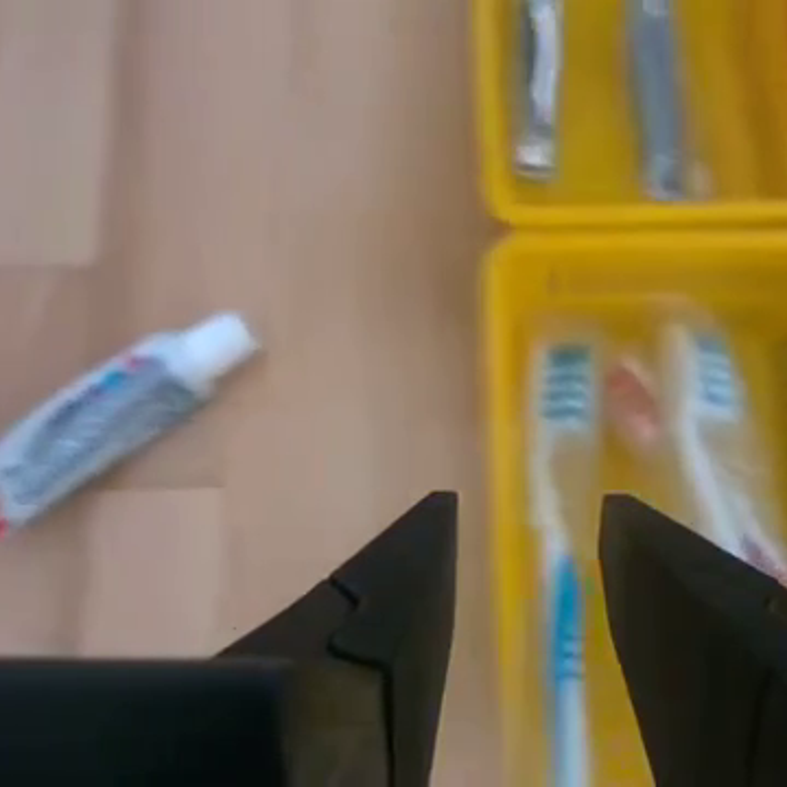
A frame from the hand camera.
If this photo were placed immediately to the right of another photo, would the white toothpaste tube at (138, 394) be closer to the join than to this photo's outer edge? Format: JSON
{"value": "yes"}

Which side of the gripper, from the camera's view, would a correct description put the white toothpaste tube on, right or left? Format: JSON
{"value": "left"}

